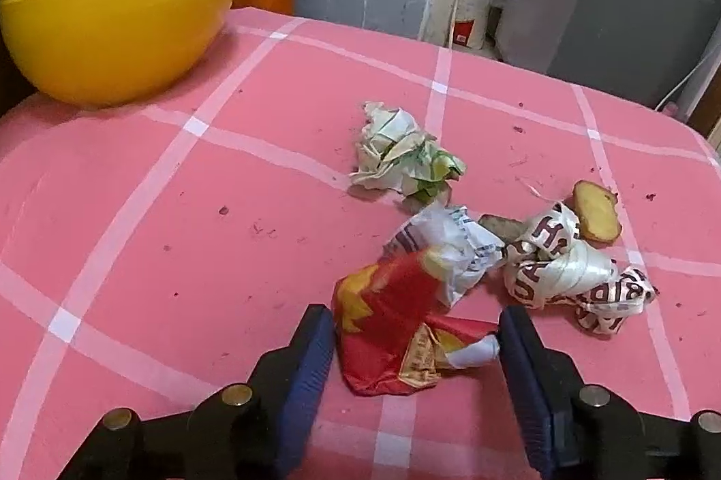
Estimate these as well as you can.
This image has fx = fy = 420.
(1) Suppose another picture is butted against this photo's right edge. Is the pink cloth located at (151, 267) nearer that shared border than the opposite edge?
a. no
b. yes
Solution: a
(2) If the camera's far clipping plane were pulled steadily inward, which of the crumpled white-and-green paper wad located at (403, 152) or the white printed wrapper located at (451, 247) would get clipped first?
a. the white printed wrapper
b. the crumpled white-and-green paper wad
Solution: b
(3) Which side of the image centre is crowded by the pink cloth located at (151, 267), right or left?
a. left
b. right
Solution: a
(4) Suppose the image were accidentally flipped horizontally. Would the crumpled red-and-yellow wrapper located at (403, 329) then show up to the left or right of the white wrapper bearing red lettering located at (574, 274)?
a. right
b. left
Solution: a
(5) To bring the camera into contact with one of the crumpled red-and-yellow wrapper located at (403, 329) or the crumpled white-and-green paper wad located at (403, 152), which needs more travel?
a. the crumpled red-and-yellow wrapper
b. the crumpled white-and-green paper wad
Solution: b
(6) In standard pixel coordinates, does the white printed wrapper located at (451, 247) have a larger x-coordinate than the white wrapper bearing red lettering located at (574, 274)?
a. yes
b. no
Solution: b
